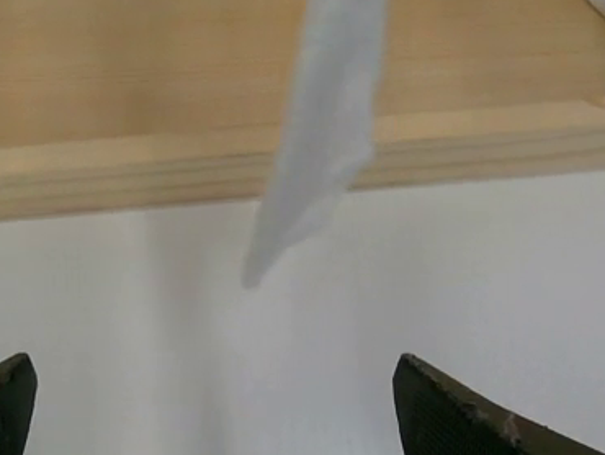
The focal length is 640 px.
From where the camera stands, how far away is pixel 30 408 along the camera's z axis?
0.135 metres

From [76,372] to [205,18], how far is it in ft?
0.740

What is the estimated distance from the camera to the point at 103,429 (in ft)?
0.985

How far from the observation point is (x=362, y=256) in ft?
1.153

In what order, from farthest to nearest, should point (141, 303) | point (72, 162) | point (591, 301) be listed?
point (591, 301), point (141, 303), point (72, 162)

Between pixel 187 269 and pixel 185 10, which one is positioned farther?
pixel 185 10

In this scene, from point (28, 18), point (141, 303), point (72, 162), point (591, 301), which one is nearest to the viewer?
point (72, 162)

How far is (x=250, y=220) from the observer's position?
35.3 cm

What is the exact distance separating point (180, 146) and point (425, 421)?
0.214 meters

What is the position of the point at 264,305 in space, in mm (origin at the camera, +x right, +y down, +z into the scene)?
(-20, 41, 335)

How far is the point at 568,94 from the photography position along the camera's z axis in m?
0.401

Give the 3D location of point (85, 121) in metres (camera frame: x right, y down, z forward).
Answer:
(-0.125, -0.061, 0.363)

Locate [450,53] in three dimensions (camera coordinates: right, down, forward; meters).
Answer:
(0.087, -0.103, 0.405)

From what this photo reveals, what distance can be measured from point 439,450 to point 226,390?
8.19 inches

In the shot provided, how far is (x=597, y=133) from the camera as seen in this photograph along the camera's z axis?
1.139 ft

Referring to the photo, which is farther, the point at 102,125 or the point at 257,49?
the point at 257,49

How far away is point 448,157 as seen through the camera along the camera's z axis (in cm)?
34.7

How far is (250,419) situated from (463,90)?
227 mm

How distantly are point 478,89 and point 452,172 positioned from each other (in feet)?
0.212

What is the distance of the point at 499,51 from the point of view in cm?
40.9

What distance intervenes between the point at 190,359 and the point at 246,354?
28 mm

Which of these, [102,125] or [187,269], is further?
[102,125]

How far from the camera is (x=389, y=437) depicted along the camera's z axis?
0.315 meters
